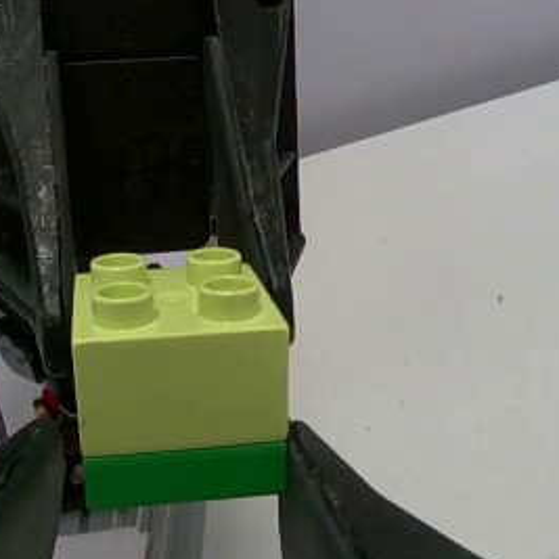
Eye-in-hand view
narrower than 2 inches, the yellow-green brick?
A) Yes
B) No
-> A
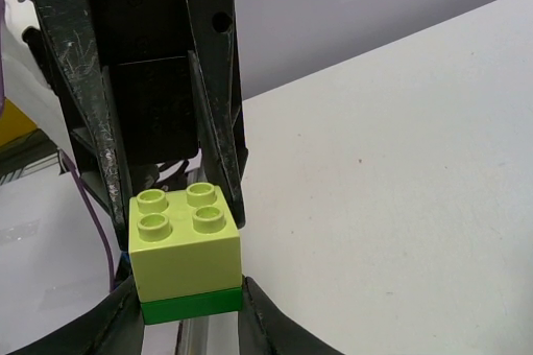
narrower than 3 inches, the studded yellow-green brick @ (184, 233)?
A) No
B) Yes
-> B
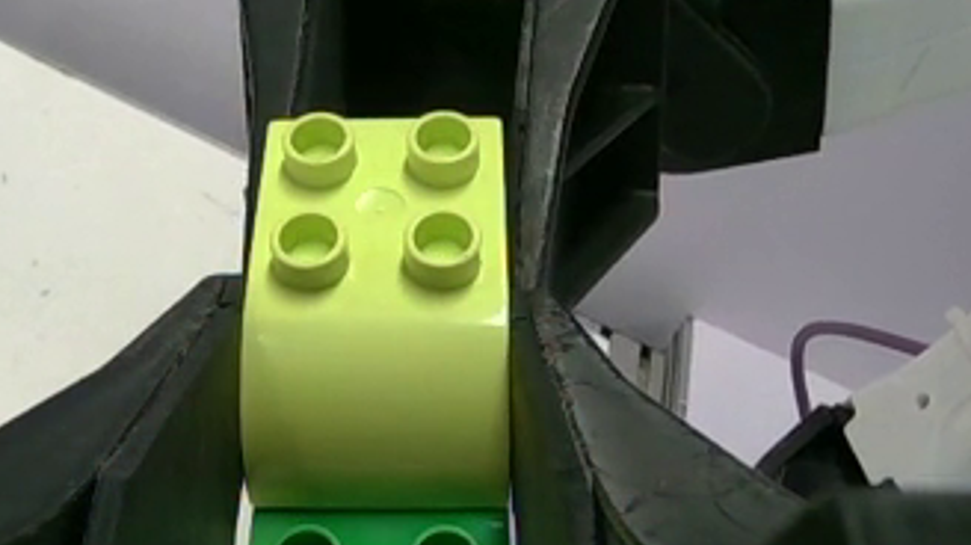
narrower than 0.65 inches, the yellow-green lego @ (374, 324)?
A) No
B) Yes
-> A
